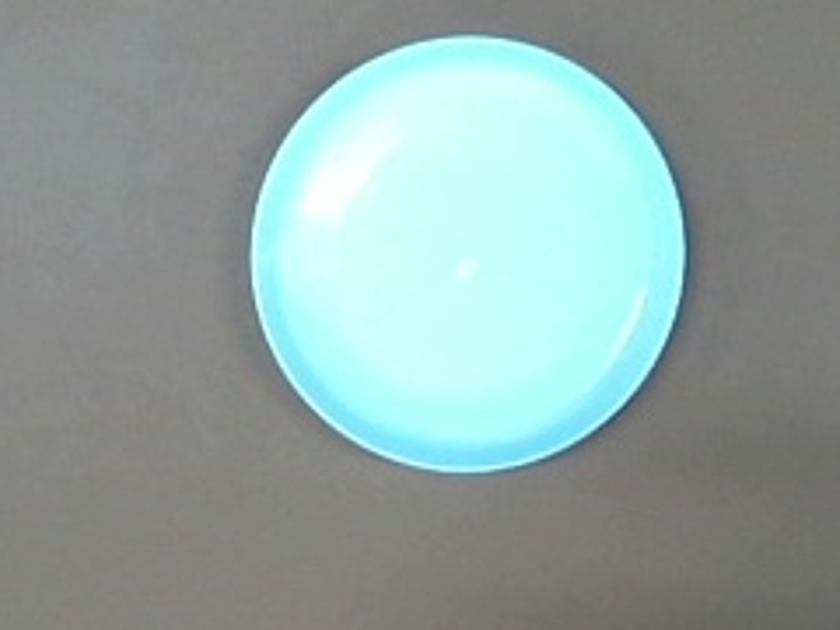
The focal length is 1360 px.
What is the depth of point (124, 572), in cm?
63.0
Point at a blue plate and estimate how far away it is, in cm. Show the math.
Location: (463, 253)
Opposite edges: (252, 224), (685, 286)
Span in the image = sqrt((685 - 252)**2 + (286 - 224)**2) = 437 px
Actual span ~ 18.8 cm
Depth = focal length * actual span / span in the image = 1360 * 18.8 / 437 = 58.5 cm
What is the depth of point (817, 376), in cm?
59.5
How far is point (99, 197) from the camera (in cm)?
61.0
